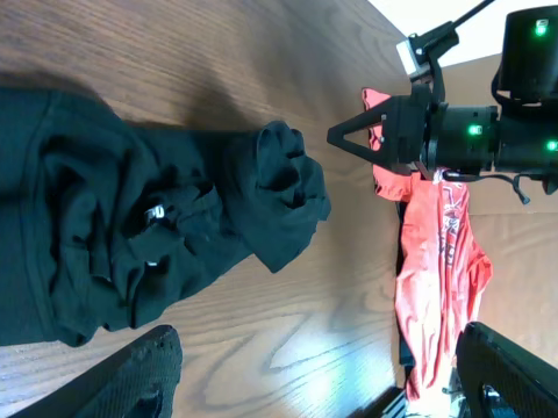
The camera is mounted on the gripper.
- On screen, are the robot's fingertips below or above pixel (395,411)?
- In the picture, the robot's fingertips are above pixel (395,411).
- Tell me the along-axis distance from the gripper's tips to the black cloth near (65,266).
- The black cloth near (65,266) is 13.2 cm ahead.
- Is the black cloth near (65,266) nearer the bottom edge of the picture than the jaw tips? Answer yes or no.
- No.
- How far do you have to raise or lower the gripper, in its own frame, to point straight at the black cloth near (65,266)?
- Move the gripper 6.9 cm down.
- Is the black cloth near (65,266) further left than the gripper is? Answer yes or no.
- Yes
